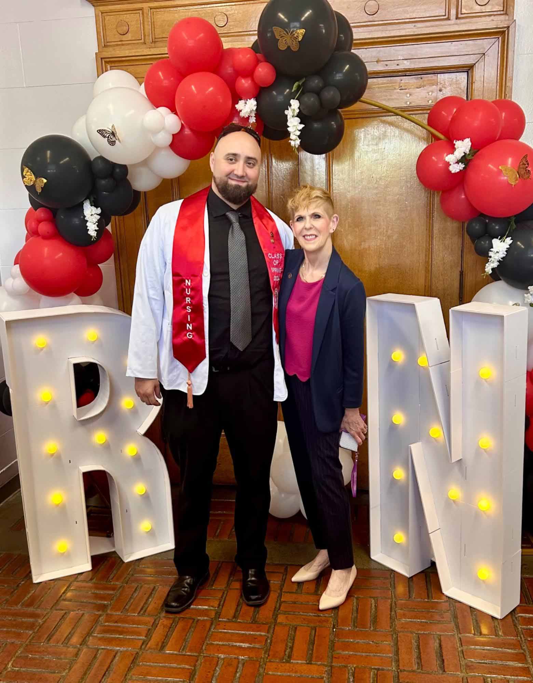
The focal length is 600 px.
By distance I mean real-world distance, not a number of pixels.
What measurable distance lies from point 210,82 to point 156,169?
487 mm

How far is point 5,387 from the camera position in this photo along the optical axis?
2.93 metres

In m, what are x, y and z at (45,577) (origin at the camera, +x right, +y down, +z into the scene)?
(-0.98, 1.04, 2.64)

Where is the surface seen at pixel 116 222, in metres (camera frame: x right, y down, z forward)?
(-0.84, -0.67, 3.35)

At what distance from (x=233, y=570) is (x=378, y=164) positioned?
2.14 meters

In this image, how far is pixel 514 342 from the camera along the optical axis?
2.17 meters

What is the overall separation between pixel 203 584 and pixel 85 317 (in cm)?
126

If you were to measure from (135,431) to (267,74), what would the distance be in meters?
1.66

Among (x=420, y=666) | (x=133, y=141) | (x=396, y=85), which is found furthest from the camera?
(x=396, y=85)

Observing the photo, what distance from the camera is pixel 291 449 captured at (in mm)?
2504

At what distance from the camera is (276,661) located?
6.90 feet

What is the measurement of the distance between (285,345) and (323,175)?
1251mm

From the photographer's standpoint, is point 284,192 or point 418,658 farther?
point 284,192

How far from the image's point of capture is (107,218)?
2.70 metres

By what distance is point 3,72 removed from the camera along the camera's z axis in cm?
329

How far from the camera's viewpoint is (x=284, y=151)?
3.18 m

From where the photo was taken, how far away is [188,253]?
2262mm

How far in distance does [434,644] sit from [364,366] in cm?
157

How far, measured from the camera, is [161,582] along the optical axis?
8.55 ft

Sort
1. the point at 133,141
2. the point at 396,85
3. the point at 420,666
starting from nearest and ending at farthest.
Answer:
1. the point at 420,666
2. the point at 133,141
3. the point at 396,85

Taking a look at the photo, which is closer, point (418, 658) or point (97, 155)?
point (418, 658)

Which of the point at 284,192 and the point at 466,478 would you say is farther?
the point at 284,192

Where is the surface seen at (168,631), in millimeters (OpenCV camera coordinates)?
(-372, 1107, 2275)
